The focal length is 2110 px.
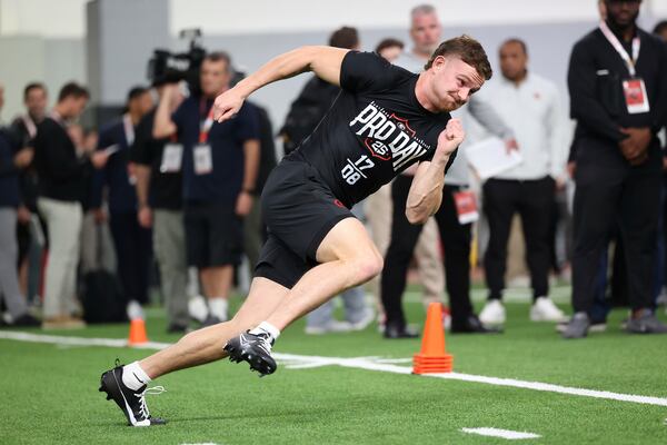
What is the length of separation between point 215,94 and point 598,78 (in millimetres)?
3603

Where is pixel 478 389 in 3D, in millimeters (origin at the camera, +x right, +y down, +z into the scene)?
(695, 802, 10122)

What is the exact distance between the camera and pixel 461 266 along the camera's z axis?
15000 millimetres

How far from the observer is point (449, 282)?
15073 millimetres

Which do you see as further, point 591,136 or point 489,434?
point 591,136

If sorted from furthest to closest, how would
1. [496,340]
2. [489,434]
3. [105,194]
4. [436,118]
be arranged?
[105,194]
[496,340]
[436,118]
[489,434]

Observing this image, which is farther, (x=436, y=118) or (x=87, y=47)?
(x=87, y=47)

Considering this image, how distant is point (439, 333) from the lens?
37.2 ft

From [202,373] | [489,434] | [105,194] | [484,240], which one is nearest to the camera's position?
[489,434]

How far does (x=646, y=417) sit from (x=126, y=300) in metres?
12.1

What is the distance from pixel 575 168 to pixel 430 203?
5502mm

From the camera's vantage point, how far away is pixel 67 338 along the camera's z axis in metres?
16.9

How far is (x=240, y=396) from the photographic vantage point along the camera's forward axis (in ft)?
33.4

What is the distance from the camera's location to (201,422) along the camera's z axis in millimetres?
8866

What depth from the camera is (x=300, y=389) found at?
10.5 metres

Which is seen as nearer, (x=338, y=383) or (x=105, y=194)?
(x=338, y=383)

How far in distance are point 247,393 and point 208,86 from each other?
638cm

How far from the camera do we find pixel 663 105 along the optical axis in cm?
1415

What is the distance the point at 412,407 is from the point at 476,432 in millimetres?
1289

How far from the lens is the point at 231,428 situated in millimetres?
8482

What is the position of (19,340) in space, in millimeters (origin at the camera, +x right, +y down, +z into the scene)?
(-2471, 932, 16622)

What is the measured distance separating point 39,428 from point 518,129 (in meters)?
9.40

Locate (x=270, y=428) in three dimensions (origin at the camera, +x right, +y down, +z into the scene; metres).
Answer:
(-0.25, 0.82, 8.41)
